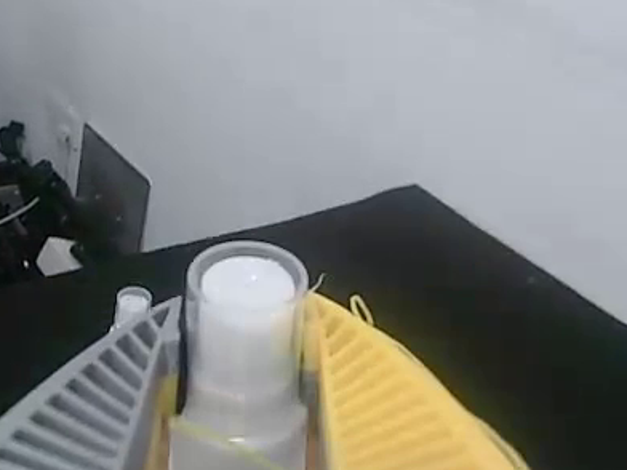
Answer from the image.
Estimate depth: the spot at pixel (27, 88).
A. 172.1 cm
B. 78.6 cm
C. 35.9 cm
A.
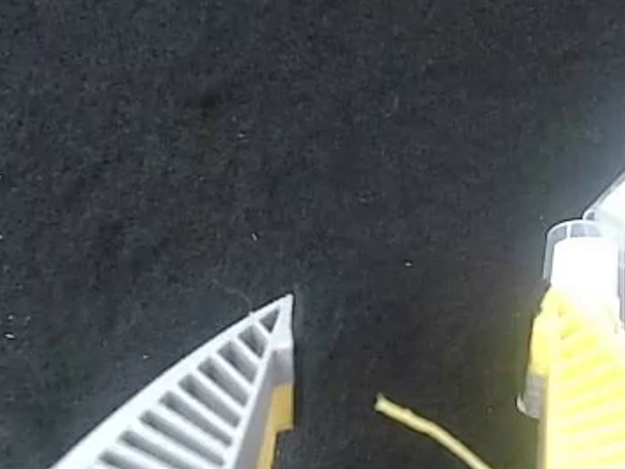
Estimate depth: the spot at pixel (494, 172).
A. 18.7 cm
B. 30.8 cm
A.
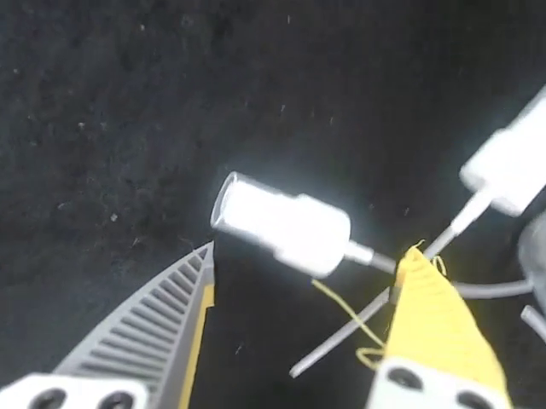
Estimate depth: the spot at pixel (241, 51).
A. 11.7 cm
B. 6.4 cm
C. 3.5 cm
A.
